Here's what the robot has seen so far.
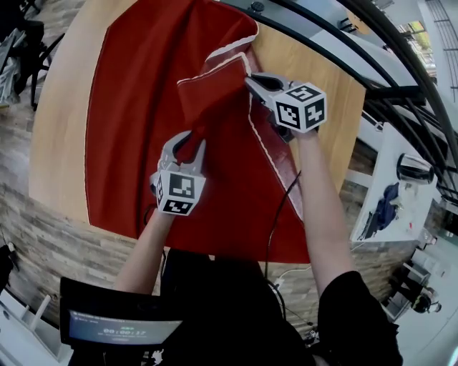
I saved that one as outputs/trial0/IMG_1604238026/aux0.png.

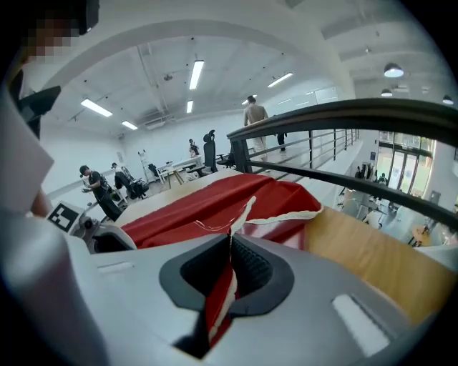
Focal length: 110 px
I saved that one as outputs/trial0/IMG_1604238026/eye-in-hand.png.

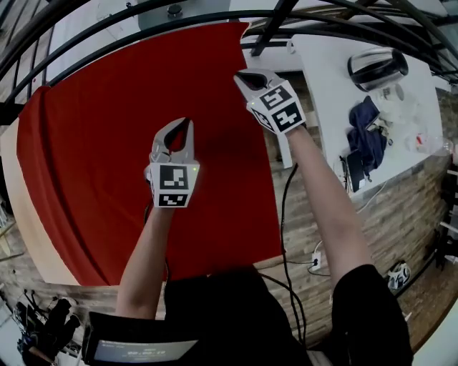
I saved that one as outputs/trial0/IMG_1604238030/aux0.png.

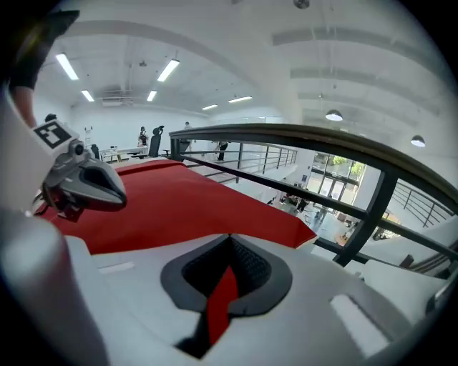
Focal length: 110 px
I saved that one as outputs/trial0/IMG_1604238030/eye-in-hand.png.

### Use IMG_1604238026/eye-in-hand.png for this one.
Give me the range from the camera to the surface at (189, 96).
About 13.9 ft.

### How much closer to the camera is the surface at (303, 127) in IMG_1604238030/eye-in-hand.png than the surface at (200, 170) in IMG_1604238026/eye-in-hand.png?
3.5 ft.

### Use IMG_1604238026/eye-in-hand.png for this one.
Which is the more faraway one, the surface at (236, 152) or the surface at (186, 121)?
The surface at (186, 121).

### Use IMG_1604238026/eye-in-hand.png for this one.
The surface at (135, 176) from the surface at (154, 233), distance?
About 21.9 ft.

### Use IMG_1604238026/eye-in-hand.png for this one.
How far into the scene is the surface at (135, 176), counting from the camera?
About 15.7 ft.

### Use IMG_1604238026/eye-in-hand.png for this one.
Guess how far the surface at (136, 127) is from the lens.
About 11.9 ft.

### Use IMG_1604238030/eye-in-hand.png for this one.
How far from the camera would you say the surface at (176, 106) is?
About 16.9 ft.

